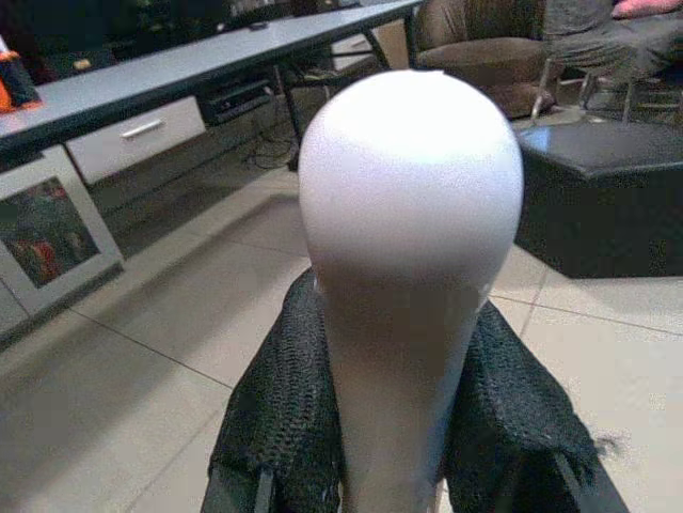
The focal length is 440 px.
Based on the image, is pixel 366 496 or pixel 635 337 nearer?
pixel 366 496

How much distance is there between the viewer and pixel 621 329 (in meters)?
0.903

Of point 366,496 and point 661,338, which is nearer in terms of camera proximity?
point 366,496

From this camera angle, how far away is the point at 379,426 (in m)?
0.062

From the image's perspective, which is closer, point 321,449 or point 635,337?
point 321,449

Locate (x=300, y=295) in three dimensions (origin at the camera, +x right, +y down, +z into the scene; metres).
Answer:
(-0.008, 0.006, 0.073)

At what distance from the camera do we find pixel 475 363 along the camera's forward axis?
0.063 metres

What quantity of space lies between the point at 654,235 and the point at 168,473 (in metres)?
1.115

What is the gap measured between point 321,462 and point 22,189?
1478mm

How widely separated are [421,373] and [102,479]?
39.69 inches

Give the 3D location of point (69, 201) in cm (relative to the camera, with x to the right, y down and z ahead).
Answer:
(-83.2, -17.1, 131.5)

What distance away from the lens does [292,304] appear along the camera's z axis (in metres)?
0.071

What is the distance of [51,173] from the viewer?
125.6cm

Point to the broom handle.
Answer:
[411,214]

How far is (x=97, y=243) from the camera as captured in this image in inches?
55.30

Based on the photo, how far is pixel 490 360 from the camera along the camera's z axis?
6.3cm

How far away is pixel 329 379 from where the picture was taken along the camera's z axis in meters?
0.062

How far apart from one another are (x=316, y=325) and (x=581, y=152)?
1.097m
